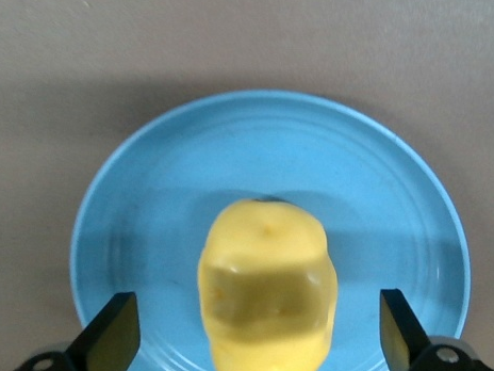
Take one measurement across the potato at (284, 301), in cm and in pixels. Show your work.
True size ≈ 6.1 cm
Edges: (199, 301), (336, 301)
Apparent size = 336 - 199 = 137 px
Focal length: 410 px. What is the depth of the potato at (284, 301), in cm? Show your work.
Distance from the camera = focal length * true size / apparent size = 410 * 6.1 / 137 = 18.3 cm
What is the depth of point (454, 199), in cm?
21.2
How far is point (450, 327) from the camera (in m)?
0.202
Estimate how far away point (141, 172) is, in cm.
20.5
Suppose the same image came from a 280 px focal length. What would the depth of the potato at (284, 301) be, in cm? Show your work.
Distance from the camera = focal length * true size / apparent size = 280 * 6.1 / 137 = 12.5 cm
